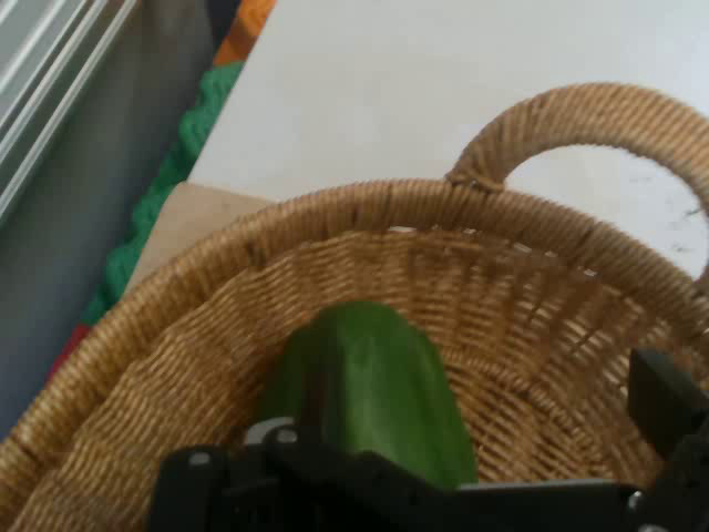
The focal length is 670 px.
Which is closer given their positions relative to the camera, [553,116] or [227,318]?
[553,116]

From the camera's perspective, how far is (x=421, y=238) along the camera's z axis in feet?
0.860

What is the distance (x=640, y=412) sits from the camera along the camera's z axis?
0.543 ft

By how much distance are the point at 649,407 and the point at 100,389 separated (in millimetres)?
166

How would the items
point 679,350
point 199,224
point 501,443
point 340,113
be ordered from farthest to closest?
point 340,113
point 199,224
point 501,443
point 679,350

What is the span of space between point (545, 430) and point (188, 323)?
0.150 meters

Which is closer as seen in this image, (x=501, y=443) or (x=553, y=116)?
(x=553, y=116)

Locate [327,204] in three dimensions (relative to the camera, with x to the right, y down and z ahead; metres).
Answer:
(-0.010, -0.023, 0.249)

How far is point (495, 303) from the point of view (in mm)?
274

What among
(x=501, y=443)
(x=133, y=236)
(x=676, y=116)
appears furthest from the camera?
(x=133, y=236)

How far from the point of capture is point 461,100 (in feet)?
1.227

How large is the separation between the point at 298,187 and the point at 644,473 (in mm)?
203

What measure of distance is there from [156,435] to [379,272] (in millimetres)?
103

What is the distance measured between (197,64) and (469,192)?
60.8 centimetres

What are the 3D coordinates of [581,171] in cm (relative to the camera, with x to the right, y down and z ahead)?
(11.9, -5.0, 35.7)

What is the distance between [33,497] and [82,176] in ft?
1.414

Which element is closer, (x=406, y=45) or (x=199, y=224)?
(x=199, y=224)

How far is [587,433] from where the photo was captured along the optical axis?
0.274 meters

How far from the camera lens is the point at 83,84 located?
0.504 m

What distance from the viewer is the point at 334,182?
1.137 feet

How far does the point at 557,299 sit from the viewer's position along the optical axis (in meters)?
0.265

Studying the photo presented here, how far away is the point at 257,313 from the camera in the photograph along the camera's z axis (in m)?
0.258

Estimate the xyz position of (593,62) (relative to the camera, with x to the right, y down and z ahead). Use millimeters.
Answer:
(137, -117, 389)
